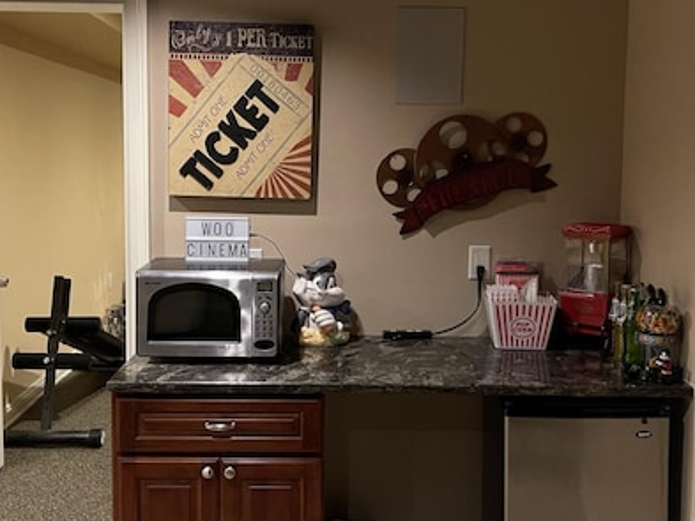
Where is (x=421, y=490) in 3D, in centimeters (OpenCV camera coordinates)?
(27, 84, 282)

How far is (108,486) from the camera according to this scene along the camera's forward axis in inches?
137

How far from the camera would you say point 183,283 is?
2.35 metres

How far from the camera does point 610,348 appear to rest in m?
2.54

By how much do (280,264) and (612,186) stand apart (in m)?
1.21

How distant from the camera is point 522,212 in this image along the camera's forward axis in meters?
2.71

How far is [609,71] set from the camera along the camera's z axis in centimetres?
266

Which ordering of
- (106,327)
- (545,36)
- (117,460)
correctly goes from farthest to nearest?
(106,327) > (545,36) > (117,460)

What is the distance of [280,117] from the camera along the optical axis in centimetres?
261

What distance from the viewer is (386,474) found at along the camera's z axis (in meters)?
2.81

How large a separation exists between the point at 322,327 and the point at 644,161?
47.4 inches

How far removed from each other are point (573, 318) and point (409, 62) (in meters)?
1.05

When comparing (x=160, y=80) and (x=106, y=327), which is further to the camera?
(x=106, y=327)

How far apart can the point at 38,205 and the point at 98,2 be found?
7.92 feet

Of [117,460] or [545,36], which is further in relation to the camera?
[545,36]

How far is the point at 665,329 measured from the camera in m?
2.27

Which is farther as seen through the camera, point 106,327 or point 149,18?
point 106,327

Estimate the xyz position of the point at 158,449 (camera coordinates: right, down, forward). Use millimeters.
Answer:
(-554, 552, 2235)

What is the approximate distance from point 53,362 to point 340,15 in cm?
257

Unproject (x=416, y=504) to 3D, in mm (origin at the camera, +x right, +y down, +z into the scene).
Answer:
(250, 889, 2826)

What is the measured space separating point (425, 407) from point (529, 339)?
1.51 feet

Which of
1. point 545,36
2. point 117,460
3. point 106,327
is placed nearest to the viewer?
point 117,460

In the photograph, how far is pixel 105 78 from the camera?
5875mm
